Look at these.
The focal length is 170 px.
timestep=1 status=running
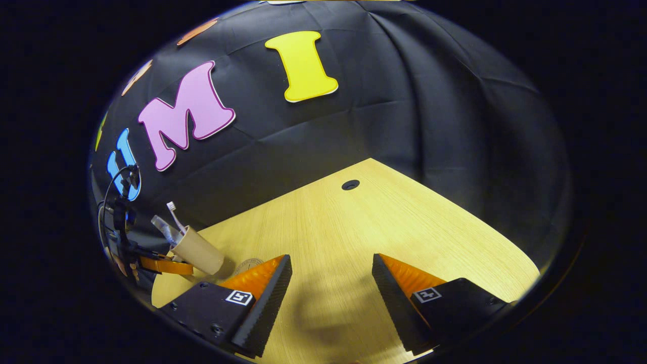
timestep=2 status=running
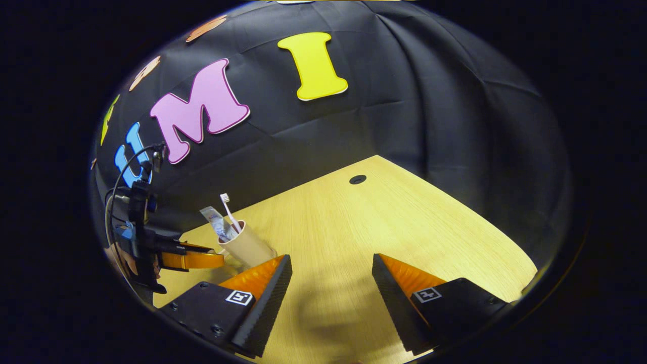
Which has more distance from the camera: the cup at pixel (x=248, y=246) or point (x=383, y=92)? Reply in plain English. Point (x=383, y=92) lies farther out.
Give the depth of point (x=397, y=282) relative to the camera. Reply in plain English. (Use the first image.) It's 8.7 cm away.
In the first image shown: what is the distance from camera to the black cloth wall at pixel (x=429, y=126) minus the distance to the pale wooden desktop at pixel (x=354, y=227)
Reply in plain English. That's about 13.8 cm.
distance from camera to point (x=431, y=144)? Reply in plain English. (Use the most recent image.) 48.9 cm, roughly.
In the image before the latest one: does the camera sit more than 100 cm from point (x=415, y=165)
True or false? false
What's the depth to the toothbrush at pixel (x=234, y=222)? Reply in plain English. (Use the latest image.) 29.8 cm, roughly.
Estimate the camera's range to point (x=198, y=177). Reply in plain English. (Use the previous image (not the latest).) That's 42.5 cm.
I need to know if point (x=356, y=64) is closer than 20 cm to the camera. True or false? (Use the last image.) false
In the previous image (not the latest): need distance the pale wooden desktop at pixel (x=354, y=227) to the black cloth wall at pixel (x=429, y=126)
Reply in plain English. That's roughly 45.7 cm.
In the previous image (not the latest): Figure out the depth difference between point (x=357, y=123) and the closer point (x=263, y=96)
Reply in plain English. It's 11.5 cm deeper.
